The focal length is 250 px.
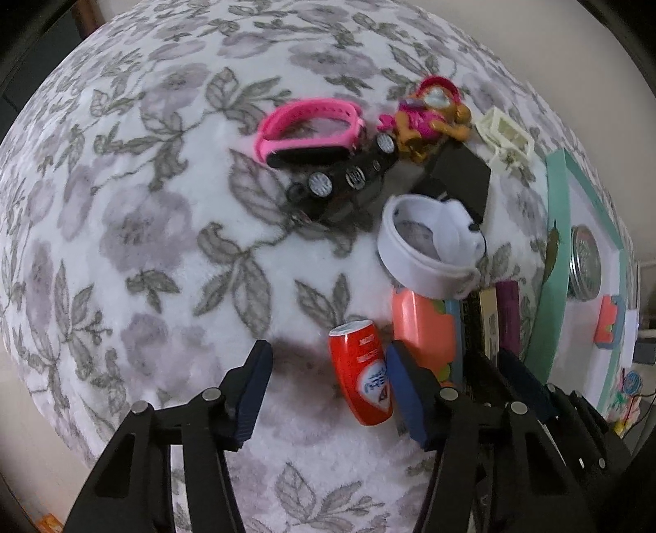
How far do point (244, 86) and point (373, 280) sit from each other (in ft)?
0.543

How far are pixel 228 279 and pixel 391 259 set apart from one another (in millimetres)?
82

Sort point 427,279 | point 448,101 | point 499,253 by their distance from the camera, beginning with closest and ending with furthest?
1. point 427,279
2. point 448,101
3. point 499,253

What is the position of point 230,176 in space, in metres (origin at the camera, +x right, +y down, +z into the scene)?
(-0.056, -0.053, 0.133)

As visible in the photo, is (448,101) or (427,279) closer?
(427,279)

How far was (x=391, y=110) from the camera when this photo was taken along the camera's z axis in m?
0.159

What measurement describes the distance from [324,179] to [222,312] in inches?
3.26

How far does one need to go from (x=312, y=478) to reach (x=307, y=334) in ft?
0.302

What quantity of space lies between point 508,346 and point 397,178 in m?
0.137

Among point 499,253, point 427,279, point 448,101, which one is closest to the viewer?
point 427,279

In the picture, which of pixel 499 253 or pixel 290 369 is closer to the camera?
pixel 290 369

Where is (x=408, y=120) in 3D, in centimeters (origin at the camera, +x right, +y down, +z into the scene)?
(5.0, -9.2, 13.4)

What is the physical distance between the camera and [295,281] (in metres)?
0.130

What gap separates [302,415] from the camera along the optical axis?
4.68 inches

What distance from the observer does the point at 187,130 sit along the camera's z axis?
134 mm

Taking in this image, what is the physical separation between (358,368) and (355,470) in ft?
0.254

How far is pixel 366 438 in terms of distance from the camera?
121 millimetres

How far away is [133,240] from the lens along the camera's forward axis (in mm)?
118

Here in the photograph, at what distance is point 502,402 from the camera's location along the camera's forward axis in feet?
0.286

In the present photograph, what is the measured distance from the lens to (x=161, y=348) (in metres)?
0.112

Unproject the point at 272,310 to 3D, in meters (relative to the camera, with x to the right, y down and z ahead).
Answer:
(-0.028, 0.022, 0.126)

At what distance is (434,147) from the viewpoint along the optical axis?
0.147 meters

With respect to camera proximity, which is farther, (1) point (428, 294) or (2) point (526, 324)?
(2) point (526, 324)
